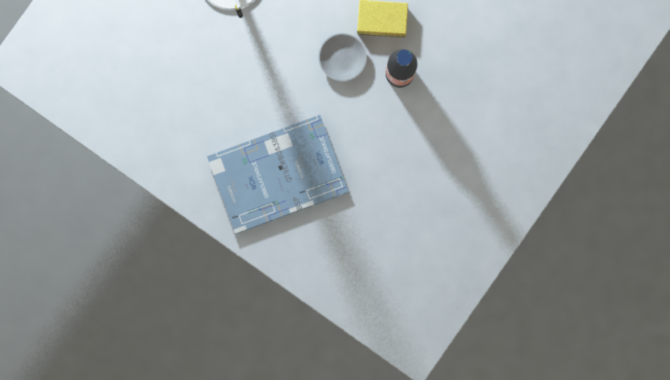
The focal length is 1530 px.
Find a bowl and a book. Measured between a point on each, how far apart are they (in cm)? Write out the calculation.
Bowl: at (342, 57), depth ≈ 318.5 cm
Book: at (277, 174), depth ≈ 315.4 cm
Offset across the image ≈ 27.8 cm
Depth offset = 318.5 - 315.4 = 3.1 cm
Straight-line distance = √(offset across the image² + depth offset²) = √(27.8² + 3.1²) = 28.0 cm
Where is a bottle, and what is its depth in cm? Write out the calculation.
Position in the image: (400, 68)
Edge pixels: (387, 63), (415, 73)
Apparent size = √((415 - 387)² + (73 - 63)²) = 30 px
True size ≈ 5.8 cm
Depth = focal length · true size / apparent size = 1530 · 5.8 / 30 = 295.8 cm
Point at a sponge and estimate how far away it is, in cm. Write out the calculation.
Position in the image: (382, 18)
Edge pixels: (358, 16), (406, 20)
Apparent size = √((406 - 358)² + (20 - 16)²) = 48 px
True size ≈ 9.9 cm
Depth = focal length · true size / apparent size = 1530 · 9.9 / 48 = 315.6 cm
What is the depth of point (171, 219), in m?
3.892
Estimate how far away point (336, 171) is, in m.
3.154
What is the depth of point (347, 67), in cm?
318.3
